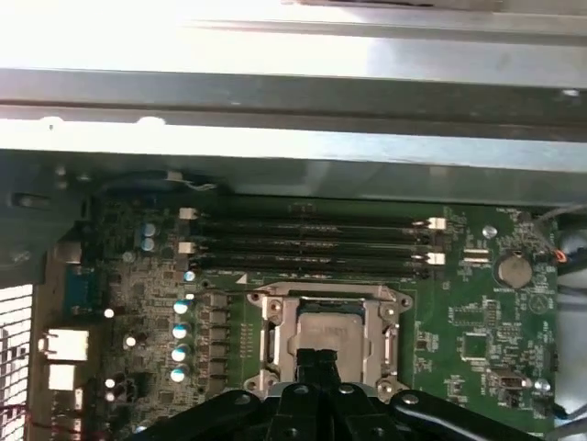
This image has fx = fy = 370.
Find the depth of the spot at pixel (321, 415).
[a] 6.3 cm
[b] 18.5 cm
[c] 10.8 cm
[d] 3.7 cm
c

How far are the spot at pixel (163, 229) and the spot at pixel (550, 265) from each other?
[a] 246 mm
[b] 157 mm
a

